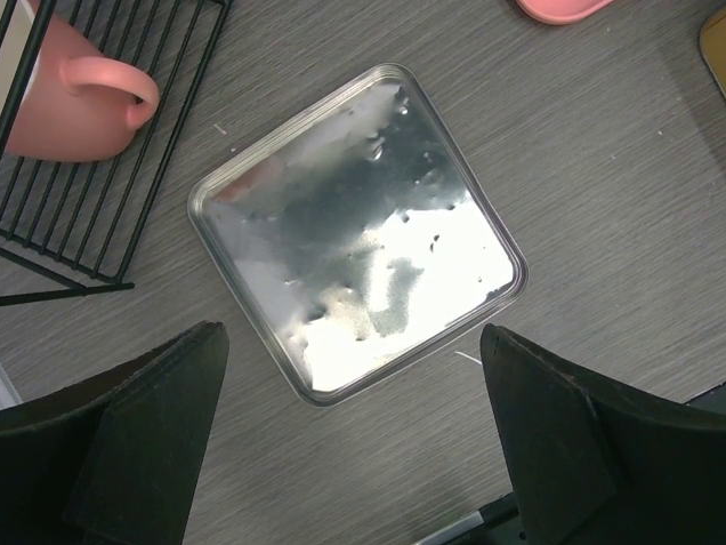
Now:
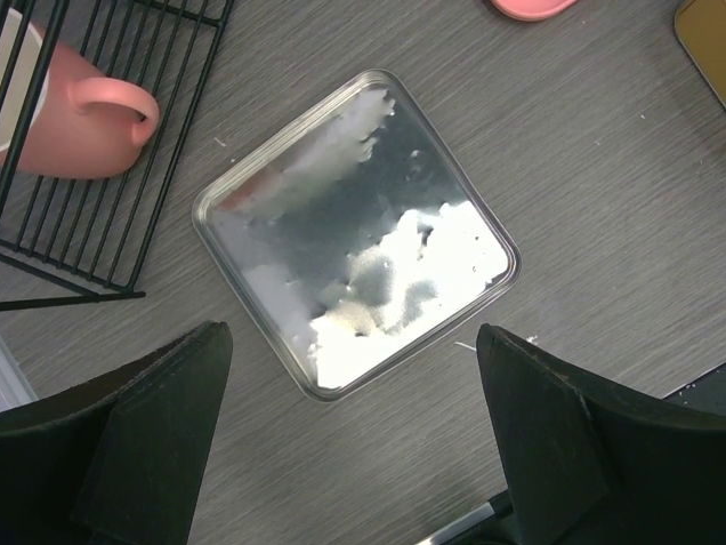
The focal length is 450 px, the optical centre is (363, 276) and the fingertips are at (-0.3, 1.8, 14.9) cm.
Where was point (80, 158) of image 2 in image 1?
[70, 141]
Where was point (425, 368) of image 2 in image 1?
[423, 376]
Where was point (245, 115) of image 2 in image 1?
[249, 103]
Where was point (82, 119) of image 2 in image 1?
[75, 101]
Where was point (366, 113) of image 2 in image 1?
[377, 109]
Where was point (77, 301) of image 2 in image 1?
[63, 294]
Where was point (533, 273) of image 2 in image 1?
[538, 286]
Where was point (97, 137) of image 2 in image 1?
[90, 120]
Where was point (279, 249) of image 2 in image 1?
[278, 247]
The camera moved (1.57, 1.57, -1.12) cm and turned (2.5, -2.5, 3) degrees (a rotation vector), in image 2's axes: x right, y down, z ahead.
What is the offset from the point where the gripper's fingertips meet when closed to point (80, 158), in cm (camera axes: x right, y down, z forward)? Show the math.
Match in image 1: (70, 141)
Lens distortion: small
Without the rotation = (70, 141) rotated by (-2.5, 2.5, -3) degrees = (94, 180)
Disparity in y = 180 - 158 = 22 px
Pixels from centre = 180 - 276 = -96 px
Depth = (focal length × move down - pixels from centre × move ahead) / disparity = (450 × 1.57 - (-96) × (-1.12)) / 22 = (706.5 - 107.52) / 22 = 598.98 / 22 = 27.2 cm
Right of the camera ≈ -17.3 cm
Down from the camera ≈ -7.3 cm
From the fingertips = (right, down, depth) - fingertips = (-17.3, -7.3, 27.2) - (-0.3, 1.8, 14.9) = (-17.0, -9.1, 12.3) cm
Between the fingers? no
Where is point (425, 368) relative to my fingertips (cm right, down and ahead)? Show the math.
Match in image 1: (423, 376)
Lens distortion: small
Without the rotation = (423, 376) rotated by (-2.5, 2.5, -3) degrees = (450, 394)
Disparity in y = 394 - 368 = 26 px
Pixels from centre = 394 - 276 = 118 px
Depth = (focal length × move down - pixels from centre × move ahead) / disparity = (450 × 1.57 - 118 × (-1.12)) / 26 = (706.5 - (-132.16)) / 26 = 838.66 / 26 = 32.3 cm
Right of the camera = (x - centre x) × depth / focal length = (425 - 363) × 32.3 / 450 = 4.5 cm
Down from the camera = (y - centre y) × depth / focal length = (368 - 276) × 32.3 / 450 = 6.6 cm
From the fingertips = (right, down, depth) - fingertips = (4.5, 6.6, 32.3) - (-0.3, 1.8, 14.9) = (4.8, 4.8, 17.4) cm
Between the fingers? no
